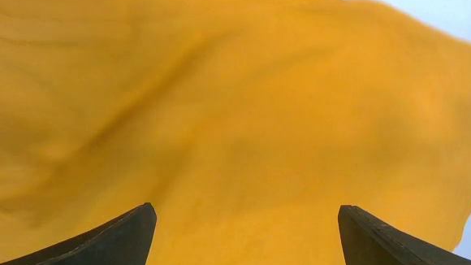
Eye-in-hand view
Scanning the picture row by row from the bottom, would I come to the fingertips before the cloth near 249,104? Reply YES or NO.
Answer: YES
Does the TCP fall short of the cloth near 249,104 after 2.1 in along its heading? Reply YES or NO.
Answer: YES
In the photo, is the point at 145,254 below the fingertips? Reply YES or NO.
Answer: YES
